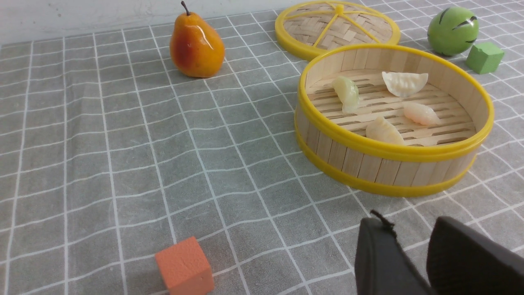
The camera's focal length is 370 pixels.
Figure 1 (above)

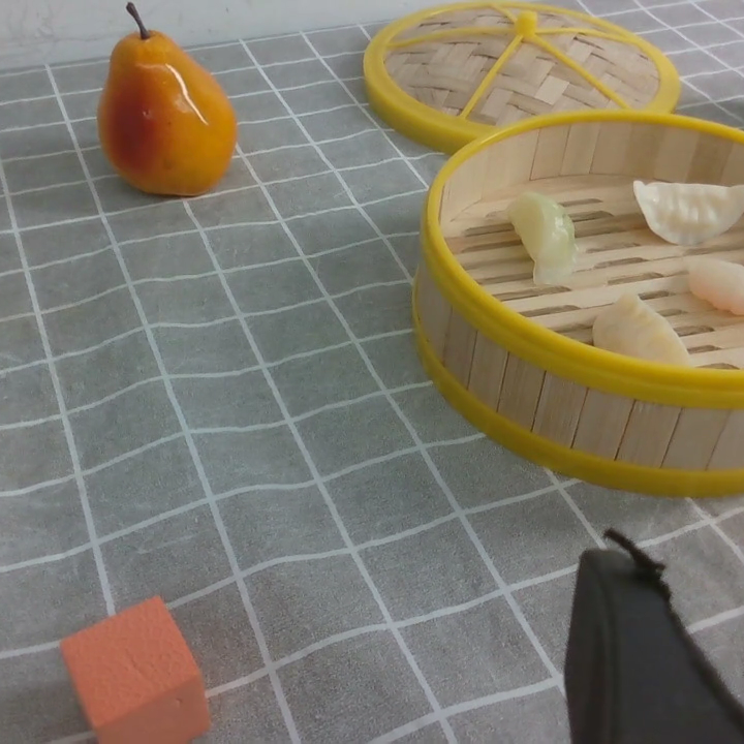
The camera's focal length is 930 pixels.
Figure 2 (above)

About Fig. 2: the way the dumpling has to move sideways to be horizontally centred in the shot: left.
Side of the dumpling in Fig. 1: right.
